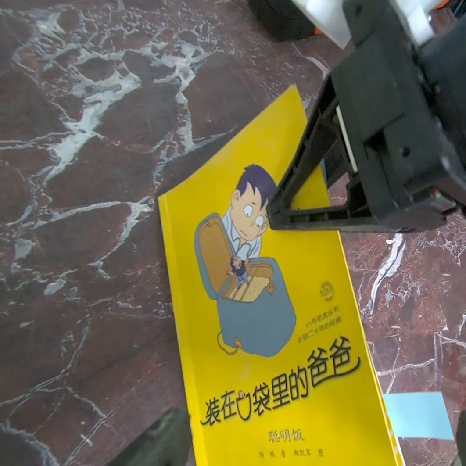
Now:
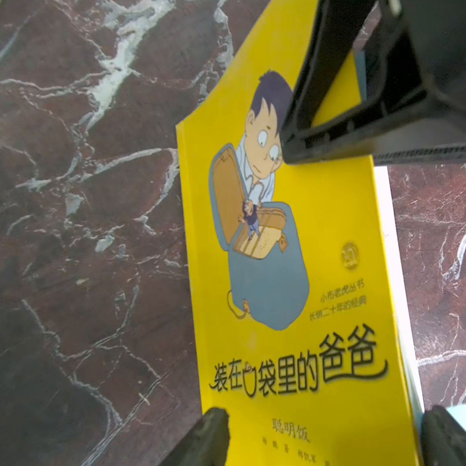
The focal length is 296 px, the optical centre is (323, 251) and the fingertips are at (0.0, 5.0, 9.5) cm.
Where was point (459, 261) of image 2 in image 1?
[372, 300]
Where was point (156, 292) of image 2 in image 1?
[107, 333]
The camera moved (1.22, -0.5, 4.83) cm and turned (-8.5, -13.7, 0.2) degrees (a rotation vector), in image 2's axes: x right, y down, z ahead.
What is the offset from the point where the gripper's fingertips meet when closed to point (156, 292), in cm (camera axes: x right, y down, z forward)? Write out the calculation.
Same point in image 1: (107, 333)
Lens distortion: small
Without the rotation = (107, 333) rotated by (8.5, 13.7, -0.2) degrees = (205, 280)
Shift in x = 205 - 156 = 49 px
Pixels from centre = 205 - 323 = -118 px
Depth = (focal length * move right - pixels from centre * move ahead) / shift = (296 * 1.22 - (-118) * 4.83) / 49 = (361.12 - (-569.94)) / 49 = 931.06 / 49 = 19.0 cm
Right of the camera = (x - centre x) * depth / focal length = (156 - 323) * 19.0 / 296 = -10.7 cm
Down from the camera = (y - centre y) * depth / focal length = (292 - 251) * 19.0 / 296 = 2.6 cm
From the fingertips = (right, down, depth) - fingertips = (-10.7, 2.6, 19.0) - (0.0, 5.0, 9.5) = (-10.7, -2.4, 9.5) cm
If I closed now, would that point be between the fingertips? no
